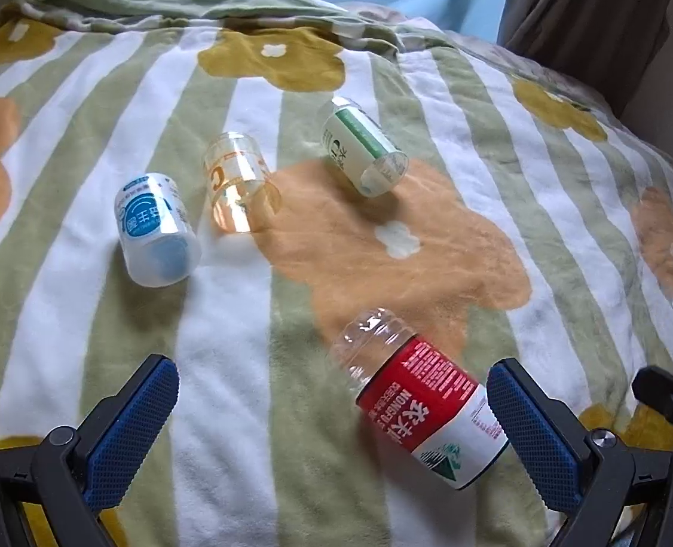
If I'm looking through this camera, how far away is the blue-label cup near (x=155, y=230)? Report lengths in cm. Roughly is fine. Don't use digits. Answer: twenty-three centimetres
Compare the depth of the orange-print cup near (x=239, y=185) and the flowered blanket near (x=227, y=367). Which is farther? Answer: the orange-print cup
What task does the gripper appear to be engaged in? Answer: Picking up plastic containers
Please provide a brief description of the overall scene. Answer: Several plastic containers, including one with a red and white label, lie on a soft fabric with green and white stripes and large flower shapes. Two dark gripper jaws with blue textured pads reach in from the lower edge of the view. A dark brown fabric hangs in the upper right corner.
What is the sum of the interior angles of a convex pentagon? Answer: The interior angles of a convex pentagon sum to 540 degrees.
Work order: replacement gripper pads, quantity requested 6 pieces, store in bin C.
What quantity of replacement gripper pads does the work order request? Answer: 6 pieces
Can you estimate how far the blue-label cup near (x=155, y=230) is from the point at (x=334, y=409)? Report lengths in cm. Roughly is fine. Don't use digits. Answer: eighteen centimetres
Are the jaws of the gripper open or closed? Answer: Open
